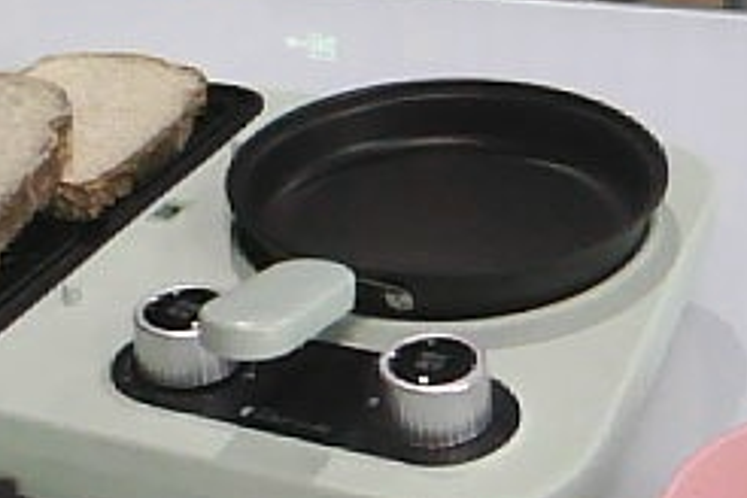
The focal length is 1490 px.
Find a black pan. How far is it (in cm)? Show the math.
Pixel: (472, 195)
Endpoints: (229, 198), (660, 198)
Size in the image = 660 − 229 = 431 px
Physical size ≈ 15.6 cm
Depth = focal length × physical size / size in the image = 1490 × 15.6 / 431 = 53.9 cm
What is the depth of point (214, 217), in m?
0.57
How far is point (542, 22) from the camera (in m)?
0.92
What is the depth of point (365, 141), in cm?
61.6
